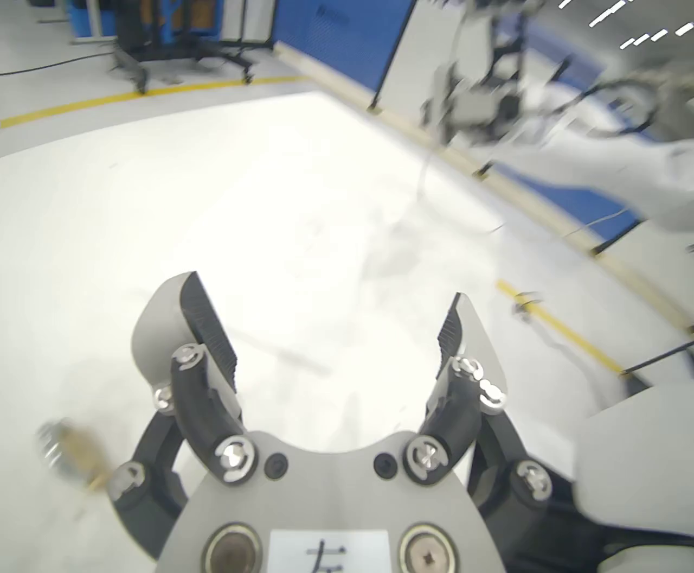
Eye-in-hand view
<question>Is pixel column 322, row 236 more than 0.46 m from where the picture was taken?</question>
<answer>No.</answer>
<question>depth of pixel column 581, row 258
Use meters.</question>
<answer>Around 2.46 m.</answer>
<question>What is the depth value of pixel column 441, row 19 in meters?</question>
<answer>Around 2.13 m.</answer>
